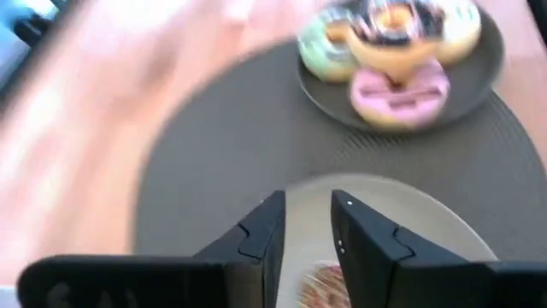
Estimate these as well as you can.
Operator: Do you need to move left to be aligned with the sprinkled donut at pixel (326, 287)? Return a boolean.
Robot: False
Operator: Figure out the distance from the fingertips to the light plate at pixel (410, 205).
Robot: 5.8 inches.
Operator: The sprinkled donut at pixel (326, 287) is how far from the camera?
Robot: 7.8 inches.
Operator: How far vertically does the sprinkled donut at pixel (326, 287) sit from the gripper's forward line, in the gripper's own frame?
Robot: Down 4.0 inches.
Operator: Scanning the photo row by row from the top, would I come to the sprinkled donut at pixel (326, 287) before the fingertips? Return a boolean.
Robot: False.
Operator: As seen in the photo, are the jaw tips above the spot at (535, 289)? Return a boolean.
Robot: True.
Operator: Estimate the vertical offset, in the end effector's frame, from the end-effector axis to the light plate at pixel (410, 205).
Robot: Down 2.2 inches.
